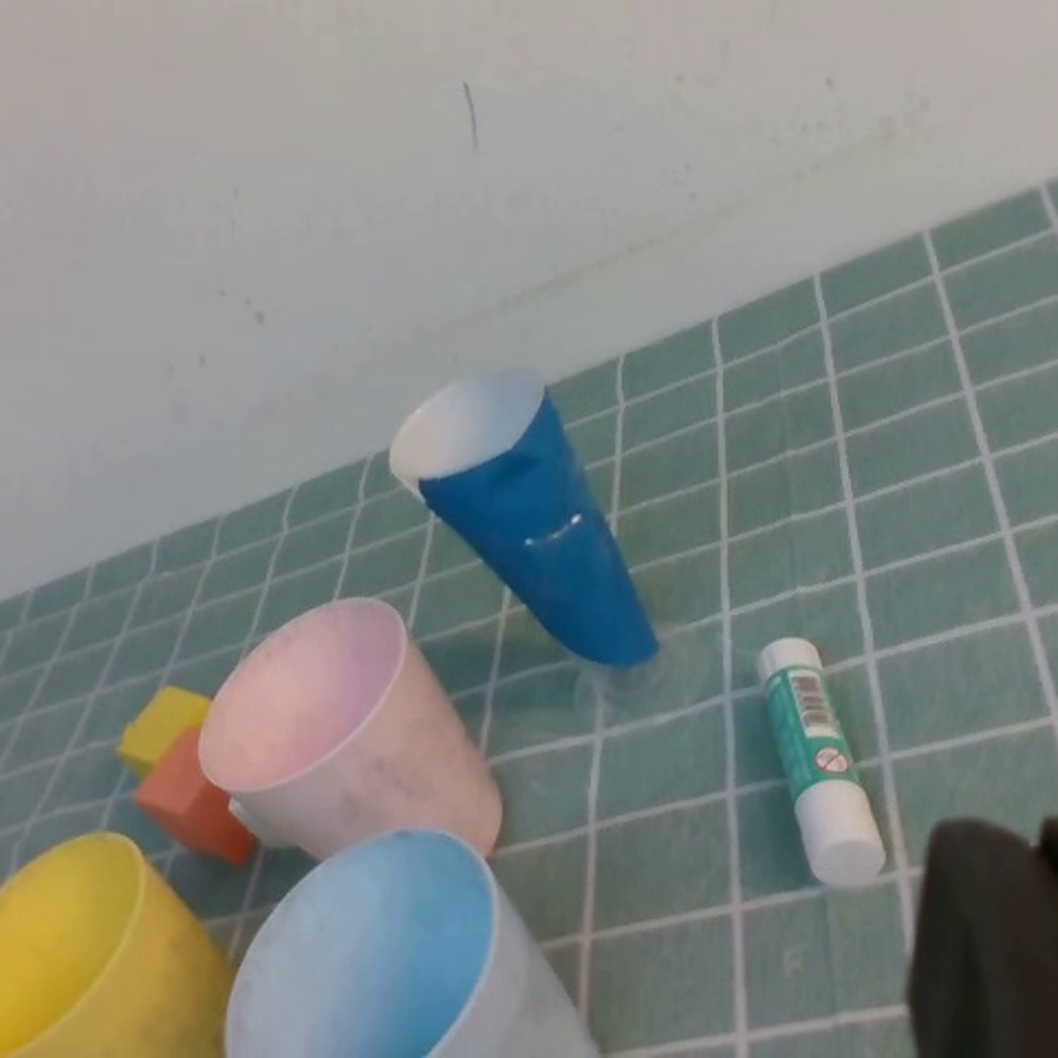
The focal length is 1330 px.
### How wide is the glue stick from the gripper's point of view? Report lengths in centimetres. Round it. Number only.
2

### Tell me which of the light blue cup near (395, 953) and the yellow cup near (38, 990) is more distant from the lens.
yellow cup

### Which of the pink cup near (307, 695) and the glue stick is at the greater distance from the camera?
pink cup

